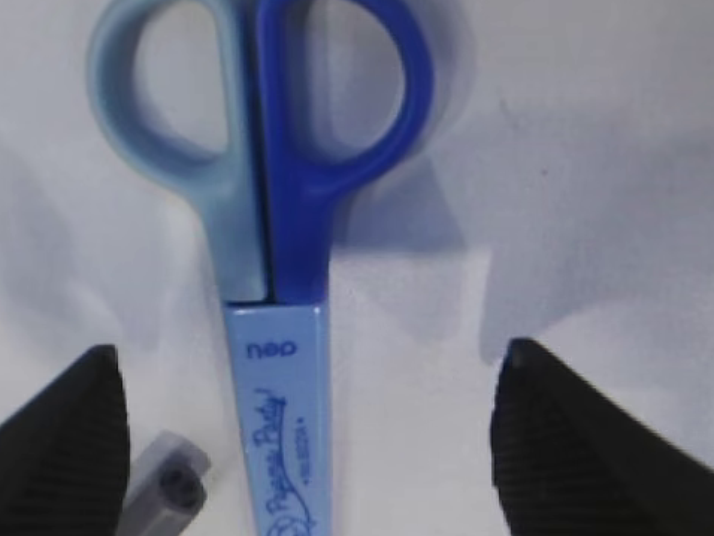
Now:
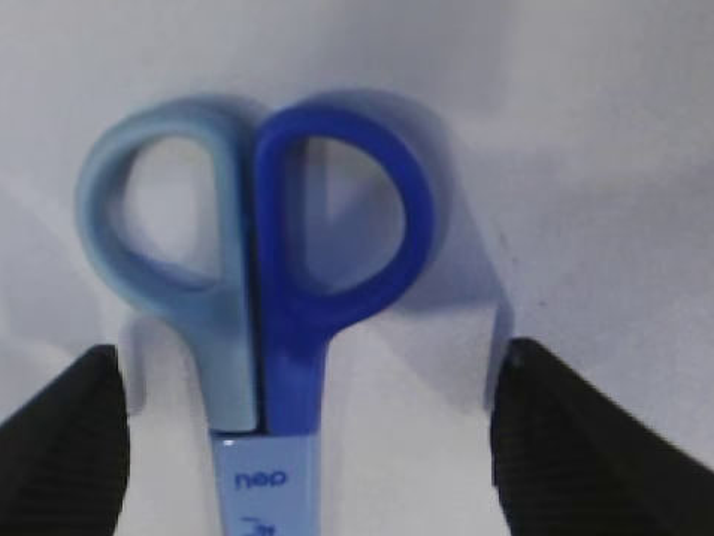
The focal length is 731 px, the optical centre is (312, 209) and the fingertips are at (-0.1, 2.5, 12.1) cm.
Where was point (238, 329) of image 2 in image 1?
[245, 197]
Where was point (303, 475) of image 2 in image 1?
[313, 346]
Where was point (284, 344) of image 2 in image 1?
[291, 211]
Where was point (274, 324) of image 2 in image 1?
[280, 191]
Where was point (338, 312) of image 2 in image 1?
[342, 178]
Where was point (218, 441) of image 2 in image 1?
[230, 310]
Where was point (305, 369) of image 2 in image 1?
[311, 237]
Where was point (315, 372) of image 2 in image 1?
[321, 240]
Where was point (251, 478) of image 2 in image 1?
[262, 348]
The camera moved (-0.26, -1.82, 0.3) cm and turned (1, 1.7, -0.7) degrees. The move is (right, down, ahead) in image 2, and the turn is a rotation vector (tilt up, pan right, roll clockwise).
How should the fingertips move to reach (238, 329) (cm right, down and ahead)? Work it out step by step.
In image 1: (245, 197)
Lens distortion: small
Corrected for the turn = (245, 197) rotated by (-1, -1.7, 0.7) degrees = (223, 209)
Shift in y = 209 - 329 = -120 px
Pixels from centre = 209 - 209 = 0 px
Depth = (focal length * move down - pixels from centre * move ahead) / shift = (731 * (-1.82) - 0 * 0.3) / (-120) = (-1330.42 - 0) / (-120) = -1330.42 / (-120) = 11.1 cm
Right of the camera = (x - centre x) * depth / focal length = (238 - 312) * 11.1 / 731 = -1.1 cm
Down from the camera = (y - centre y) * depth / focal length = (329 - 209) * 11.1 / 731 = 1.8 cm
Offset = (right, down, depth) - fingertips = (-1.1, 1.8, 11.1) - (-0.1, 2.5, 12.1) = (-1.0, -0.7, -1.0) cm
If I closed now, would that point be between the fingertips? maybe
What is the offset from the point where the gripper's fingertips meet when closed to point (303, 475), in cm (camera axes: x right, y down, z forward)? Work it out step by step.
In image 1: (313, 346)
Lens distortion: small
Corrected for the turn = (313, 346) rotated by (-1, -1.7, 0.7) degrees = (290, 359)
Shift in y = 359 - 475 = -116 px
Pixels from centre = 359 - 209 = 150 px
Depth = (focal length * move down - pixels from centre * move ahead) / shift = (731 * (-1.82) - 150 * 0.3) / (-116) = (-1330.42 - 45) / (-116) = -1375.42 / (-116) = 11.9 cm
Right of the camera = (x - centre x) * depth / focal length = (303 - 312) * 11.9 / 731 = -0.1 cm
Down from the camera = (y - centre y) * depth / focal length = (475 - 209) * 11.9 / 731 = 4.3 cm
Offset = (right, down, depth) - fingertips = (-0.1, 4.3, 11.9) - (-0.1, 2.5, 12.1) = (0.0, 1.8, -0.2) cm
If I closed now, would that point be between the fingertips? maybe
